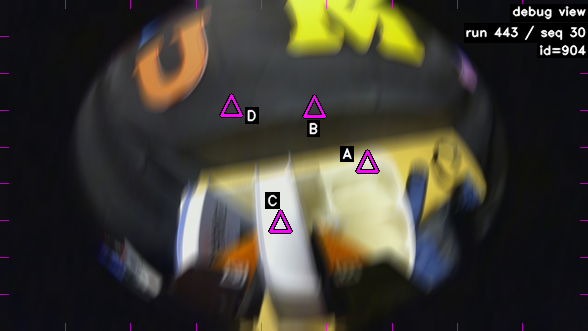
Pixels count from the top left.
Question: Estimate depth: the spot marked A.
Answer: approximately 0.17 m

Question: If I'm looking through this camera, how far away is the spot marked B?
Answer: approximately 0.29 m

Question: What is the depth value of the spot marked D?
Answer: approximately 0.28 m

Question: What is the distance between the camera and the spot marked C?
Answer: approximately 0.09 m

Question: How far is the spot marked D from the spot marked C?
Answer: approximately 0.30 m

